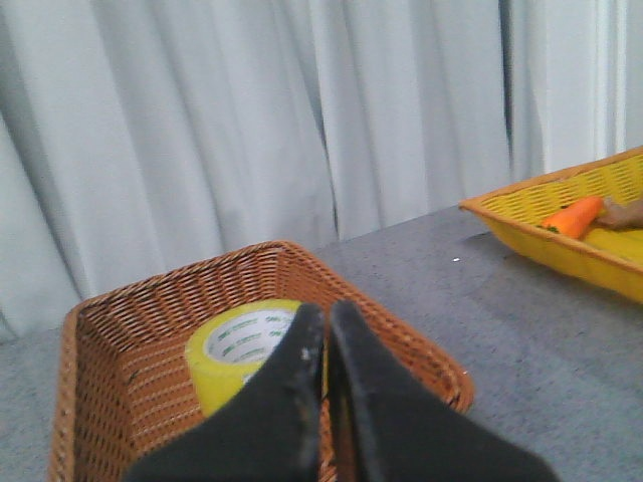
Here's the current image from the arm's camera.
Looking through the camera, the spot at (393, 368) is about 8.2 cm away.
Of the spot at (609, 119) and the spot at (297, 259), the one sitting further away is the spot at (609, 119).
From the camera, the spot at (555, 188) is more distant than the spot at (289, 253) by 9.1 cm.
The distance from the camera to the spot at (308, 435) is 6.1 cm.
From where the picture was taken, the spot at (603, 263) is about 44.0 cm away.
Measured in 3D, the distance from the spot at (289, 253) to the spot at (393, 368) is 46.8 cm.
The distance from the spot at (609, 119) to the spot at (603, 263) is 54.1 cm.
